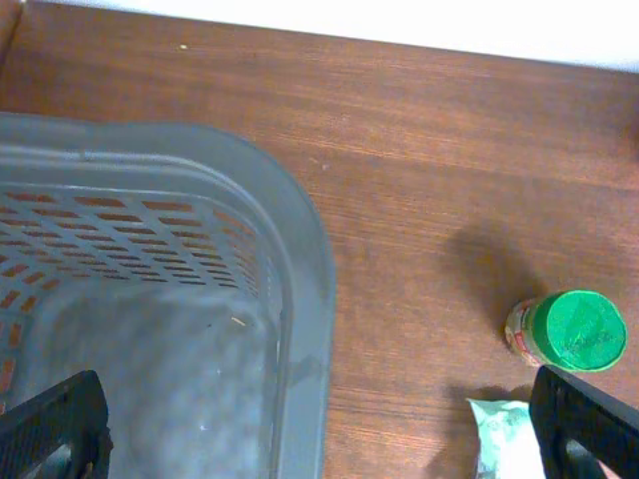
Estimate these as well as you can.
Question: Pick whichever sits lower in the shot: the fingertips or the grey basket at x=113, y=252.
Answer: the fingertips

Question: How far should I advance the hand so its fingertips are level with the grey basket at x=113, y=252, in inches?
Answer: 8.3in

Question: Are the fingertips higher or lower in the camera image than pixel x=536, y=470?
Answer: higher

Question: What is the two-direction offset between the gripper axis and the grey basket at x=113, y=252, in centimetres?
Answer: 15.4cm to the left, 7.6cm down

